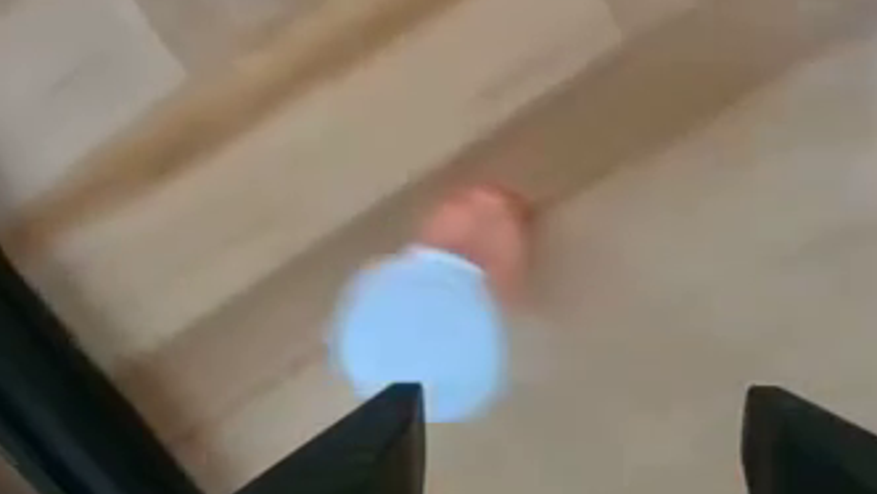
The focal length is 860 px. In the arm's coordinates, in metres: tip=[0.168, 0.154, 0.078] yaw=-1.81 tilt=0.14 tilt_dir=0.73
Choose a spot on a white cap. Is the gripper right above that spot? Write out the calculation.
White cap: pixel (426, 326)
Where the gripper would land: (600, 259)
Gap right in the picture ≈ -0.026 m
Gap up in the picture ≈ 0.005 m, ignoring height (the point only appears below the landing spot because of the viewpoint)
Picture right, in the arm's axes = (cos(yaw), sin(yaw)) = (cos(-1.81), sin(-1.81)) = (-0.237, -0.972)
Picture up, in the arm's axes = (-sin(yaw), cos(yaw)) = (0.972, -0.237)
Move = gap right × picture right + gap up × picture up = -0.026 × (-0.237, -0.972) + 0.005 × (0.972, -0.237) = (0.011, 0.024) m
Goal = tip + move = (0.168, 0.154) + (0.011, 0.024) = (0.179, 0.178) m
Distance to move = √(0.011² + 0.024²) = 0.026 m
Lined up (within 0.02 m)? 0.026 ≥ 0.02, so no
